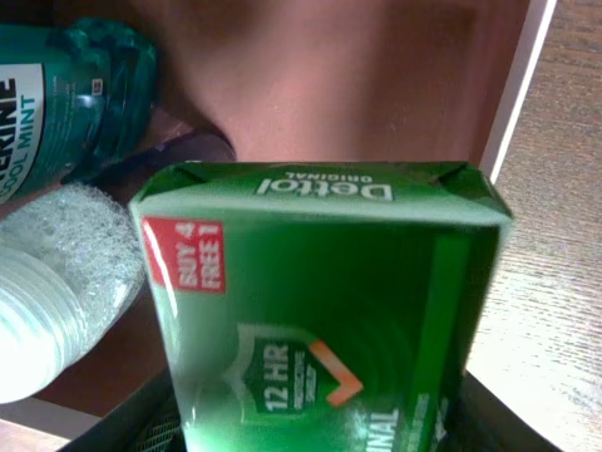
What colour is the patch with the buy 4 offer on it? The offer patch is red.
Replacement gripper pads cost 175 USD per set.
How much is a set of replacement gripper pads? A set of replacement gripper pads is 175 USD.
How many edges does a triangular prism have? A triangular prism has nine edges.
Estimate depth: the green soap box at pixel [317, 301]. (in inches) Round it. About 2 in.
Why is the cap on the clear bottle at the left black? It isn't black, the cap on that clear bottle is white.
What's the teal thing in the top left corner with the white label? A bottle of Cool Mint Listerine mouthwash
